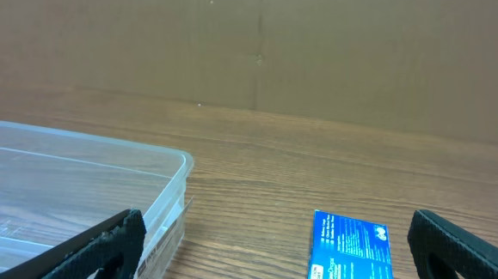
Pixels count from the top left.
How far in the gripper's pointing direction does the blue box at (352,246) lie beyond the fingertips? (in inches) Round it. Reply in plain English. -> Counting only the direction the gripper points, the blue box at (352,246) is ahead of the jaw tips by 5 in.
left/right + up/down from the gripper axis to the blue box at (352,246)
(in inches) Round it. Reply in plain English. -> To center the blue box at (352,246) on the tool axis, the gripper moves 3 in to the right and 6 in down.
